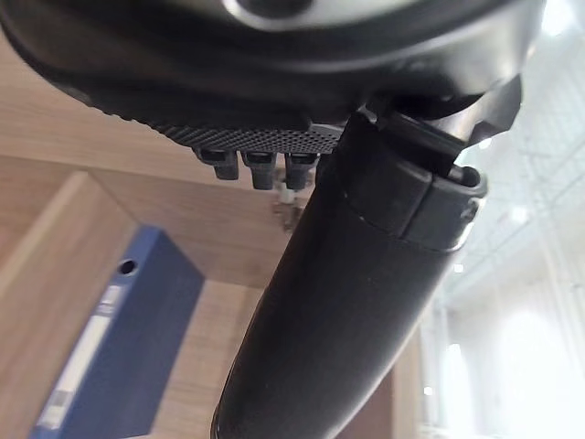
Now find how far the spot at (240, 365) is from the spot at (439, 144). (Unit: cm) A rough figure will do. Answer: 7 cm
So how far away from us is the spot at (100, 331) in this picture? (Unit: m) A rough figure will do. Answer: 0.37 m
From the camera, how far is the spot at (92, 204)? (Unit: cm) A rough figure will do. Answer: 36 cm
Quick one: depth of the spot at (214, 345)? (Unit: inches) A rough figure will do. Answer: 22 in
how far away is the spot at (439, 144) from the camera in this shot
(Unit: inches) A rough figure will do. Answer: 2 in
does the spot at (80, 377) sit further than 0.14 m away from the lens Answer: yes
